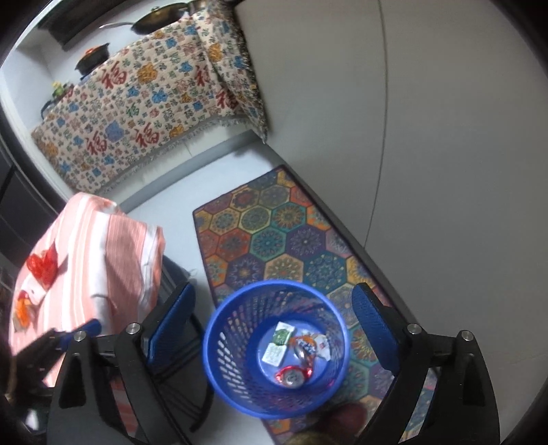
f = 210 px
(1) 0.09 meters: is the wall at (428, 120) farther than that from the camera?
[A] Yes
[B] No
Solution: [A] Yes
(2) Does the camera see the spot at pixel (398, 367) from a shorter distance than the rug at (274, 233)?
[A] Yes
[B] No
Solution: [A] Yes
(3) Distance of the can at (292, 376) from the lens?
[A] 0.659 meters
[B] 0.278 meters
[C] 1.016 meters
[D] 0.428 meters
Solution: [D] 0.428 meters
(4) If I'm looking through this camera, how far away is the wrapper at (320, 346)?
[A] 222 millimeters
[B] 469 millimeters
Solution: [B] 469 millimeters
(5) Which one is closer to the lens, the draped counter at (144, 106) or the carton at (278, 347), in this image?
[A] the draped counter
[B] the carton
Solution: [B] the carton
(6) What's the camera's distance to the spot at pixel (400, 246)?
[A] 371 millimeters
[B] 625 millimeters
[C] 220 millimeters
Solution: [A] 371 millimeters
